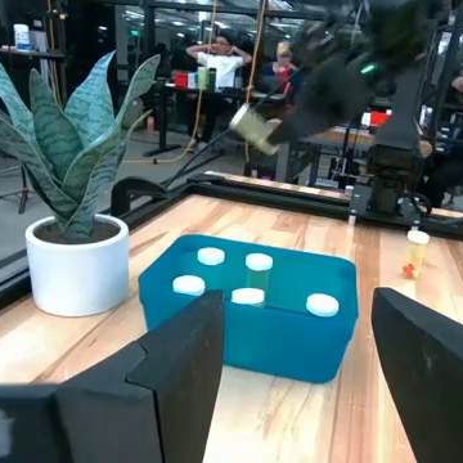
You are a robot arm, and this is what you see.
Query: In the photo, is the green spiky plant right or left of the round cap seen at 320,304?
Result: left
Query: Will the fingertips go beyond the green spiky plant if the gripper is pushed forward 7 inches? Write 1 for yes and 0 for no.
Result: 0
